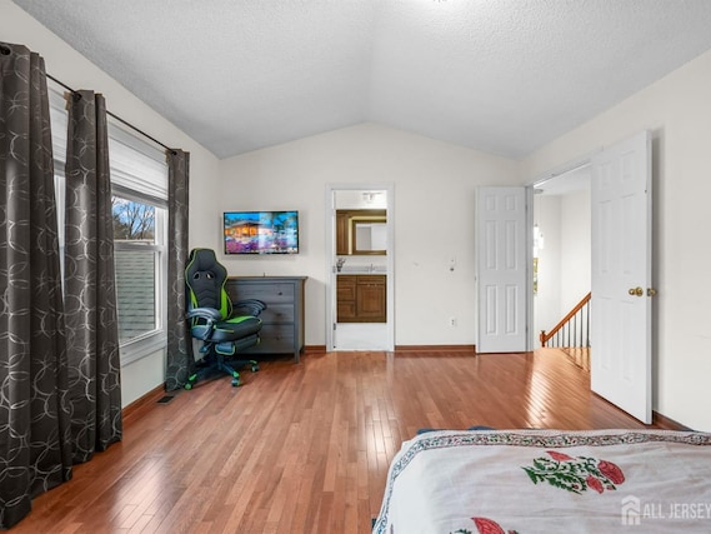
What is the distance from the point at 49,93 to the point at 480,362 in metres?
4.19

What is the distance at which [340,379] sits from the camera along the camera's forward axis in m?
3.53

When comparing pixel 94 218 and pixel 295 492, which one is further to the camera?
pixel 94 218

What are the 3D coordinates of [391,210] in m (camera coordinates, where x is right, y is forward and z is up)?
(0.44, 4.48, 0.68)

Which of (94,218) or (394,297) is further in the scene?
(394,297)

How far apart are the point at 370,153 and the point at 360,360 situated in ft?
8.04

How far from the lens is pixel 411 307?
14.8 ft

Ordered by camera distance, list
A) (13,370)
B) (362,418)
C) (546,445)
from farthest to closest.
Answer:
(362,418), (13,370), (546,445)

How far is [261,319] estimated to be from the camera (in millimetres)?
4073

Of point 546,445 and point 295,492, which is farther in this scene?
point 295,492

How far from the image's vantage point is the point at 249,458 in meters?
2.12

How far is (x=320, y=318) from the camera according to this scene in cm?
450

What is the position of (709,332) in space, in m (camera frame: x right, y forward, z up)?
(2.05, 2.17, -0.38)

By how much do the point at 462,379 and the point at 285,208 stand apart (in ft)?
8.98

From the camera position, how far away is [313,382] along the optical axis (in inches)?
137

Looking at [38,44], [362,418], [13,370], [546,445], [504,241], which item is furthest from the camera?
[504,241]

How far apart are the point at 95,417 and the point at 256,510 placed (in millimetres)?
1196

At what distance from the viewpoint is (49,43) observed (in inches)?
78.8

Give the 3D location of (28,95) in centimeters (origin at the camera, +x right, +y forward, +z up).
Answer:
(-146, 166, 76)

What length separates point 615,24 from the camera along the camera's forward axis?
2070 mm

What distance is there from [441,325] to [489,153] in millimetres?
2158

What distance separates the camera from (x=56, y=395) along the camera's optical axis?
1829 millimetres

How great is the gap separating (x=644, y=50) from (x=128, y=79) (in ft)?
10.9
